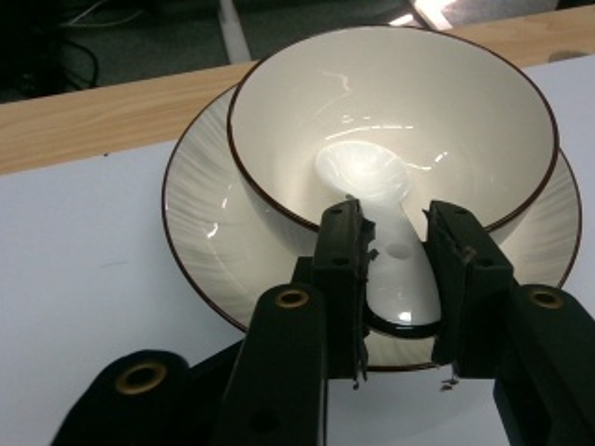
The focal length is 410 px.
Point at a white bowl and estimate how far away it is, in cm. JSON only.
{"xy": [402, 88], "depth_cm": 18.2}
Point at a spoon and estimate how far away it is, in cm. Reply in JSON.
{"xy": [382, 181], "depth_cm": 16.3}
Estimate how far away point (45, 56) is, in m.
1.171
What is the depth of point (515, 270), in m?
0.165
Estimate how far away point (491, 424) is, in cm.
14.8
